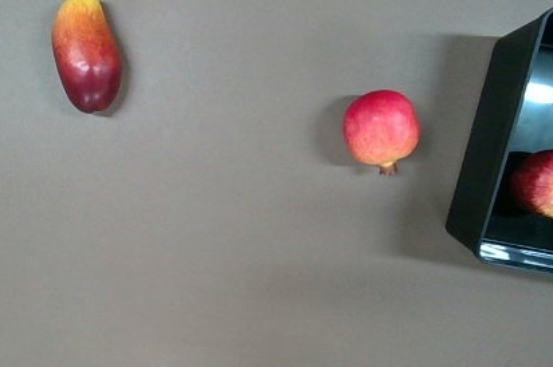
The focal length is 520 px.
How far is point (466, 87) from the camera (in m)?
0.572
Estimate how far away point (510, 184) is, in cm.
58.7
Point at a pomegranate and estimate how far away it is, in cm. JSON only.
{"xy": [381, 123], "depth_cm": 51.5}
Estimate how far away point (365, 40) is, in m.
0.565
